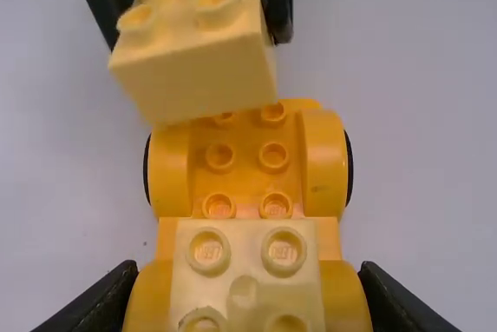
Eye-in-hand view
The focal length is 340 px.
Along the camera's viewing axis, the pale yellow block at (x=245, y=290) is seventy millimetres out.
